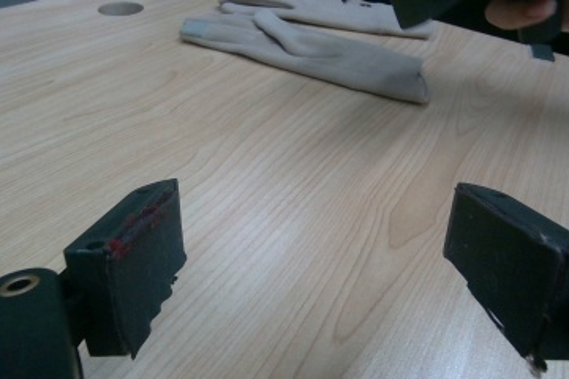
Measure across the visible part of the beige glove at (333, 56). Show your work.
Actual size ≈ 22.8 cm
Edges: (196, 17), (424, 82)
Size in the image = √((424 − 196)² + (82 − 17)²) = 237 px
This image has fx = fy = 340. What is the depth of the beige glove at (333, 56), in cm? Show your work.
Distance = focal length × actual size ÷ size in the image = 340 × 22.8 ÷ 237 = 32.7 cm
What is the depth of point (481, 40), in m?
0.393
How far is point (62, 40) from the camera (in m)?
0.325
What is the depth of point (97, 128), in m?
0.231
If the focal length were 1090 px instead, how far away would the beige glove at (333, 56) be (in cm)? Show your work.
Distance = focal length × actual size ÷ size in the image = 1090 × 22.8 ÷ 237 = 104.9 cm
